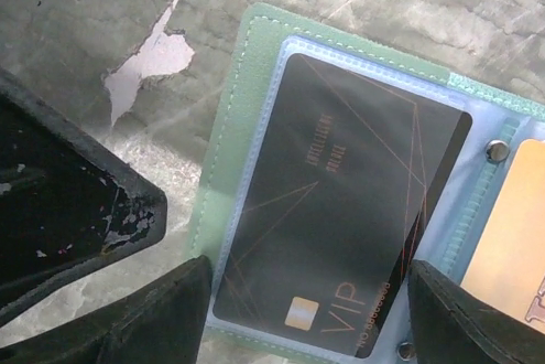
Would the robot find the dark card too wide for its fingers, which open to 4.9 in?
No

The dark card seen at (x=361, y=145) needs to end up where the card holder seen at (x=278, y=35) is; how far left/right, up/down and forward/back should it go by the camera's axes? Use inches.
Left by 1.0 in / up by 1.2 in / back by 0.3 in

